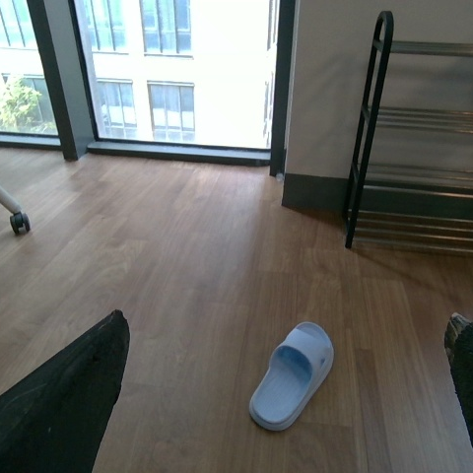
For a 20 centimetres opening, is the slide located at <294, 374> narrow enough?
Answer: yes
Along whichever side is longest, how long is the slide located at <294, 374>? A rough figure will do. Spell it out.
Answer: twenty centimetres
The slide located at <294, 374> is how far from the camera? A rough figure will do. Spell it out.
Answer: sixty-six centimetres
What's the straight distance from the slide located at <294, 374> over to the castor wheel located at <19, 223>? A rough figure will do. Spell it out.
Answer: eighty-eight centimetres
